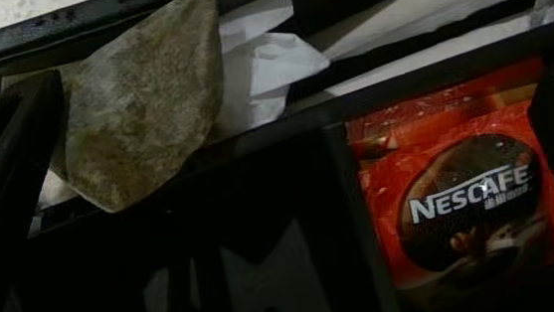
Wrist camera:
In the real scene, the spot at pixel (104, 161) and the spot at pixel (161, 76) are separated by 1.9 cm, point to point.
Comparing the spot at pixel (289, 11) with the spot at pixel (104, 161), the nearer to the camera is the spot at pixel (104, 161).
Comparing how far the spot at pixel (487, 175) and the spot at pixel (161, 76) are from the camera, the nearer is the spot at pixel (161, 76).
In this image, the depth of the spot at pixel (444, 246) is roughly 18.5 cm.
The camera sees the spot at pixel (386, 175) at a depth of 16.8 cm.
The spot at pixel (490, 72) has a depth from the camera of 16.6 cm.
